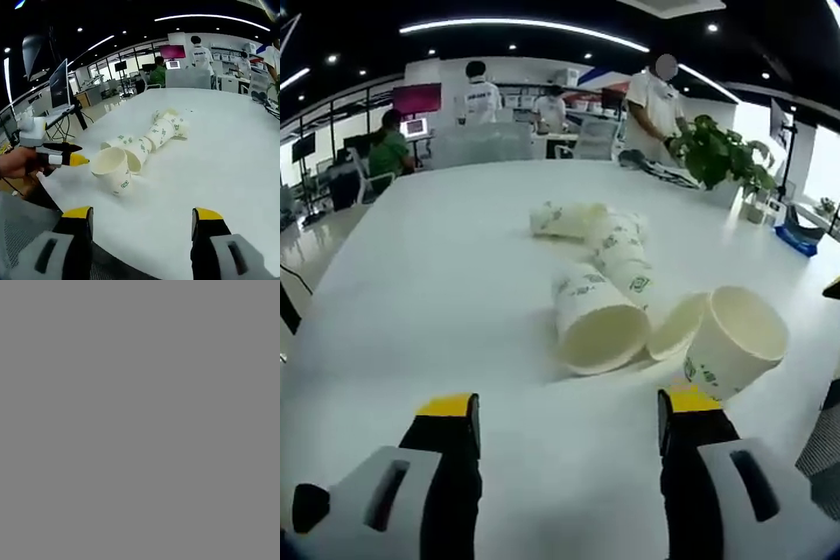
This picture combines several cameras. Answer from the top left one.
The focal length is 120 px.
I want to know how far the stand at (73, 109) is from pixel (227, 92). 110.1 cm
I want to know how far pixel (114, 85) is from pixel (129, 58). 154.3 cm
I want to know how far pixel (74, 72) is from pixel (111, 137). 651.5 cm
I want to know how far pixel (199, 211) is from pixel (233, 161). 25.2 cm
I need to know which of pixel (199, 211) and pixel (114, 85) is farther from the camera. pixel (114, 85)
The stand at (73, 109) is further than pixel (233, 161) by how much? 25.5 cm
